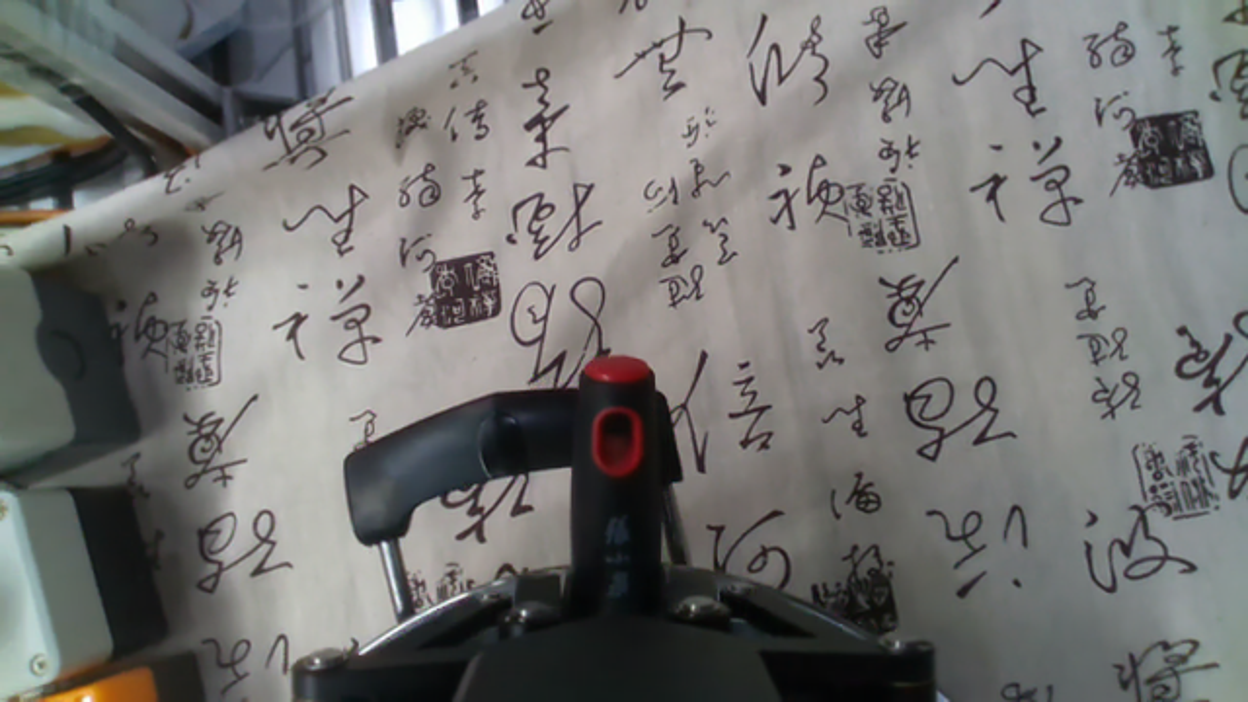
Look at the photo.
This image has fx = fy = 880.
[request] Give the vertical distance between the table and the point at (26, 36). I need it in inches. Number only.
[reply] 5.5
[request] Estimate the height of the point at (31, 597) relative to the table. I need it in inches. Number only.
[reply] 2.5
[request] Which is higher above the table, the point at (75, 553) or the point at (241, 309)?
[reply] point at (75, 553)
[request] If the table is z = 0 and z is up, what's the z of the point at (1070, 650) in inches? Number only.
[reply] 0.0
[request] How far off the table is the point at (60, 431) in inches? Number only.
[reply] 1.8
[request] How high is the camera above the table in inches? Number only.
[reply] 14.8
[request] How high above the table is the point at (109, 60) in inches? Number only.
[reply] 4.1
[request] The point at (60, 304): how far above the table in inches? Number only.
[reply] 1.0
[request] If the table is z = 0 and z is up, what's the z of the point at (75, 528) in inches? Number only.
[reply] 1.4
